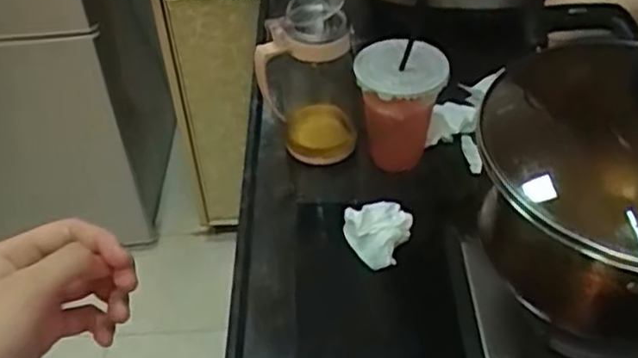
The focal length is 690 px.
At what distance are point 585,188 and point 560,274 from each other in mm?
118

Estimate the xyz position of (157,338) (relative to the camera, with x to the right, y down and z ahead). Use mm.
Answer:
(-320, 317, 1366)

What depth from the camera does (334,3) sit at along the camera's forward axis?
0.661m

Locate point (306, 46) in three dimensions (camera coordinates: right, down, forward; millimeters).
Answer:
(-12, -125, 648)

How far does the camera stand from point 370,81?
68.4 cm

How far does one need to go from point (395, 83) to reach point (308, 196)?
0.480 ft

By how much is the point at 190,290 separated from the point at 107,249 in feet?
3.651

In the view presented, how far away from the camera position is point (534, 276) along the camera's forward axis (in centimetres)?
51.6

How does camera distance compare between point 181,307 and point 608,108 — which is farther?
point 181,307

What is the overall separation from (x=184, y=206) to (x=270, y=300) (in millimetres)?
992

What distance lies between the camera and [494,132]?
55.7 cm

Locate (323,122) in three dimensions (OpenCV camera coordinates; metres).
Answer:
(0.005, -0.063, 0.768)

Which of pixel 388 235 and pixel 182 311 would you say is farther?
pixel 182 311

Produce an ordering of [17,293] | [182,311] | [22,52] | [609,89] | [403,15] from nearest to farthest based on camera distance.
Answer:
[17,293] < [609,89] < [403,15] < [22,52] < [182,311]

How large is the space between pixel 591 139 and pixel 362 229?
0.708 ft

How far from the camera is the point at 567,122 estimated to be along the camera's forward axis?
0.566 m

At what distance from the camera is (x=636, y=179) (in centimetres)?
56.6

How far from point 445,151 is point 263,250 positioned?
0.243m

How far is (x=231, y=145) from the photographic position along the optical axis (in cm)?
141.4

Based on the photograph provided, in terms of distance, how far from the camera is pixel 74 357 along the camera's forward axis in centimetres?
127.6

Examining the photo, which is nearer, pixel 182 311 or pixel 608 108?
pixel 608 108

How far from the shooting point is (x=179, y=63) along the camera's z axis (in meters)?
1.314

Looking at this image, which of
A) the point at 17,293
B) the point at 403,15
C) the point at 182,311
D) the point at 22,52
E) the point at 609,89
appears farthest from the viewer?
the point at 182,311
